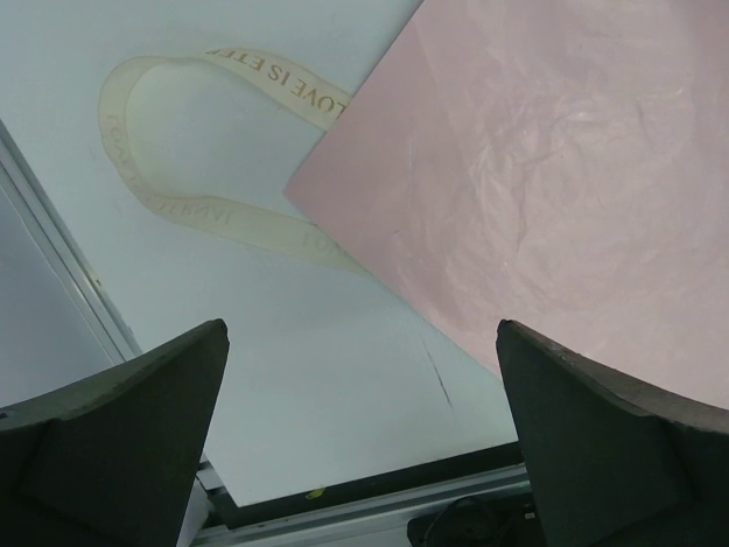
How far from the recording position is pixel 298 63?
26.2 centimetres

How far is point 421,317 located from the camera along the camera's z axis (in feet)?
1.00

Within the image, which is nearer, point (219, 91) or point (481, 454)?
point (219, 91)

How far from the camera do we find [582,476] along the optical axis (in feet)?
0.30

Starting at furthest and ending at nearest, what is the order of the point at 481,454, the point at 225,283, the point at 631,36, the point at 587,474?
the point at 481,454
the point at 225,283
the point at 631,36
the point at 587,474

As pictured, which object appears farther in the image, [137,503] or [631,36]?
[631,36]

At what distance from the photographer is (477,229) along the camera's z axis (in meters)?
0.28

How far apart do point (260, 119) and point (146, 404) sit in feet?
0.71

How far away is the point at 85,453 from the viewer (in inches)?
2.96

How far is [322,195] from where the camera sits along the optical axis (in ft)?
0.93

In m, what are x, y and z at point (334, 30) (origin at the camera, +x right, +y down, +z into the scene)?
(-0.017, -0.135, 0.255)

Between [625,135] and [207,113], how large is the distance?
0.24 meters

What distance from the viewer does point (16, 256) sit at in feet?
1.07

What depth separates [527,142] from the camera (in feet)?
0.86

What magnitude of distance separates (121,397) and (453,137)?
22.7 cm

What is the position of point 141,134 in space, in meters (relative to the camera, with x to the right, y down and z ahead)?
(-0.139, -0.087, 0.286)

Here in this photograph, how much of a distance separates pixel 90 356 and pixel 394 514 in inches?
10.54

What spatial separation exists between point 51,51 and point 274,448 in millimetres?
307

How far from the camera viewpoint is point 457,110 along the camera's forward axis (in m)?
0.26

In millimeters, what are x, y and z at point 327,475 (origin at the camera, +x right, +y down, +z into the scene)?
(-30, 160, 360)

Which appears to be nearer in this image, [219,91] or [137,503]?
[137,503]

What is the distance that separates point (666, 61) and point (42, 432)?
1.002 feet

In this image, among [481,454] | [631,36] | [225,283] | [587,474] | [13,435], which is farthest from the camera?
[481,454]
